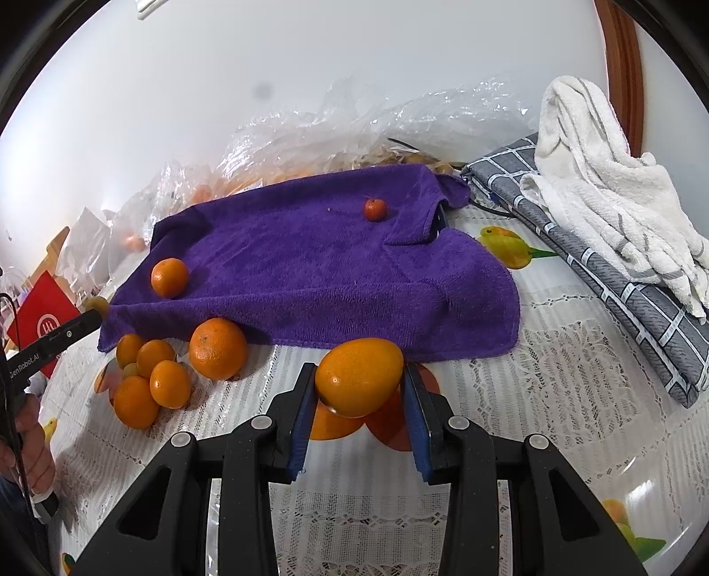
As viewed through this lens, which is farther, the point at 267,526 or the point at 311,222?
the point at 311,222

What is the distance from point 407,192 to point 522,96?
0.669 ft

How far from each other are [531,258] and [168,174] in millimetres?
513

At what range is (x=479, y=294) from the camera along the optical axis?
0.13m

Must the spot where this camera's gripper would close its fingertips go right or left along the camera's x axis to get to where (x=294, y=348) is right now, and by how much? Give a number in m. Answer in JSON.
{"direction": "left", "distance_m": 0.043}

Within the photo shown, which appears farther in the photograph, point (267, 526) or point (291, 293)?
point (291, 293)

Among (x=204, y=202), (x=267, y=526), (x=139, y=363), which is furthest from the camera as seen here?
(x=204, y=202)

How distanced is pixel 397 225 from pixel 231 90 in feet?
1.23

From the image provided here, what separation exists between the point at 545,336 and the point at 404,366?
9.9 cm

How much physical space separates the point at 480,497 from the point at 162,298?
30.1 cm

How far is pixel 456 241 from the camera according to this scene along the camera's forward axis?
0.15m

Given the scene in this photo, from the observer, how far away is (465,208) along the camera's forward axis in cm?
26.0

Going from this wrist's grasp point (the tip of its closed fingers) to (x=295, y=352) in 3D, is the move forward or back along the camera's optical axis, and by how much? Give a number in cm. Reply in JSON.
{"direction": "forward", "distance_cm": 3.9}

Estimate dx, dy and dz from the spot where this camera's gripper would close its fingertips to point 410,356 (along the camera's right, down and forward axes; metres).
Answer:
(0.027, -0.007, 0.017)

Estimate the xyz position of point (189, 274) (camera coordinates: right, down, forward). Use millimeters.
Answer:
(-188, -30, 261)

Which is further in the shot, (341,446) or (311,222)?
(311,222)

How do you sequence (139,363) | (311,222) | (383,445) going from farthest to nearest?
(311,222) > (139,363) > (383,445)

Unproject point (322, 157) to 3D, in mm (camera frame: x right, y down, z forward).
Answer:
(-47, -186, 317)

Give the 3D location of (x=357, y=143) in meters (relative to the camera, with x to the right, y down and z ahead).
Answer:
(-0.002, -0.197, 0.303)

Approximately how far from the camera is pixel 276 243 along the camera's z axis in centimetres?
26.2

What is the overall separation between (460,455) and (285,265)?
0.21m

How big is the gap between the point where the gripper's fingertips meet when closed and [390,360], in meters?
0.03

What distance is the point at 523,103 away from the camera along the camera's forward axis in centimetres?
21.9

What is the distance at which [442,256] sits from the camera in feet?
0.52

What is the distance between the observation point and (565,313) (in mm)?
147

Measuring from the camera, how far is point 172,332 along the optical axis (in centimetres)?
18.8

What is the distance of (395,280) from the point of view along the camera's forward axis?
192 millimetres
